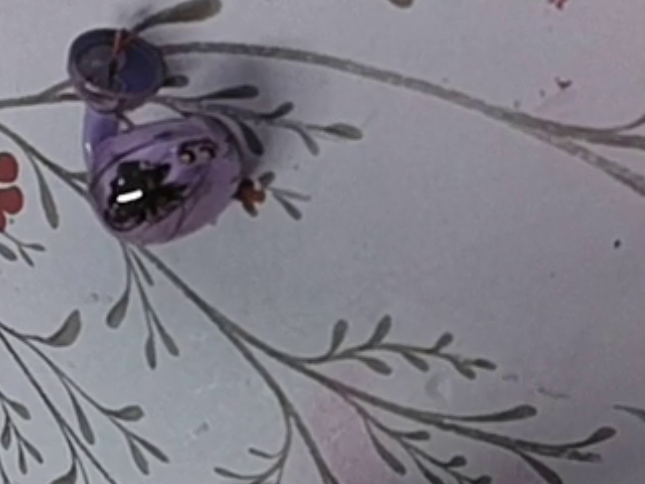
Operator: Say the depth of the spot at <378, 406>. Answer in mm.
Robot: 84 millimetres
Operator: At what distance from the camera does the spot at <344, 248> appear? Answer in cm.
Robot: 8.1 centimetres
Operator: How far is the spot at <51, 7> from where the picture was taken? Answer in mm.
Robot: 93 millimetres
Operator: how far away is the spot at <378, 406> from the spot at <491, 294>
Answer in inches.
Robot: 0.8 inches
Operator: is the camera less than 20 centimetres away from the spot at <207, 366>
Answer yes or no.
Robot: yes
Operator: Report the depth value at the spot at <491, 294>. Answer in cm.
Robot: 7.4 centimetres
